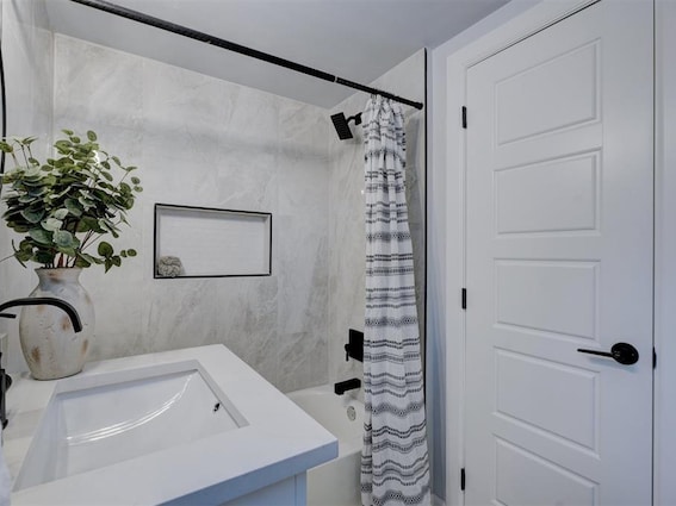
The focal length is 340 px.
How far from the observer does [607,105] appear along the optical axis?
45.3 inches

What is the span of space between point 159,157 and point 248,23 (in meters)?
0.86

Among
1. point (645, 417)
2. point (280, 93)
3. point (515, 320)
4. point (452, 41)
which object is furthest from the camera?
point (280, 93)

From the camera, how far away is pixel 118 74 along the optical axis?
1793mm

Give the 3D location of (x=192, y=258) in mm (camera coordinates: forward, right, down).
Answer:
(1998, -873, 35)

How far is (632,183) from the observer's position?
1092 millimetres

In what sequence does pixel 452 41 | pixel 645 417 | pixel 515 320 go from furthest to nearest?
pixel 452 41
pixel 515 320
pixel 645 417

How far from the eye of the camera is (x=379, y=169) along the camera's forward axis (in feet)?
5.42

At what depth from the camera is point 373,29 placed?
5.39ft

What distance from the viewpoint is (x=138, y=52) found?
5.98 ft

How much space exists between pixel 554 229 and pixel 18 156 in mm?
1954

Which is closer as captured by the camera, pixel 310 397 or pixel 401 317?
pixel 401 317

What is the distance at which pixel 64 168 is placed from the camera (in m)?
0.91

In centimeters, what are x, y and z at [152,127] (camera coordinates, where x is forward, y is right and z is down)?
(186, -104, -70)

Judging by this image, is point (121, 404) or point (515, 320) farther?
point (515, 320)

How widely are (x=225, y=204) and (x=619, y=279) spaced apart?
1.93 m

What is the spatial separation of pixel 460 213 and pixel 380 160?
18.3 inches

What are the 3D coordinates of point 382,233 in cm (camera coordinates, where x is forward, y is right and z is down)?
(162, 21, -9)

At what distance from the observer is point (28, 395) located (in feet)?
3.02

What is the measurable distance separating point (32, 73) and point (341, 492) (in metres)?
2.21

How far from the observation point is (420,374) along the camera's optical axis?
1595mm

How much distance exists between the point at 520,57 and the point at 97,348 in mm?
2403

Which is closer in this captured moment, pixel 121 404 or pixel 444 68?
pixel 121 404
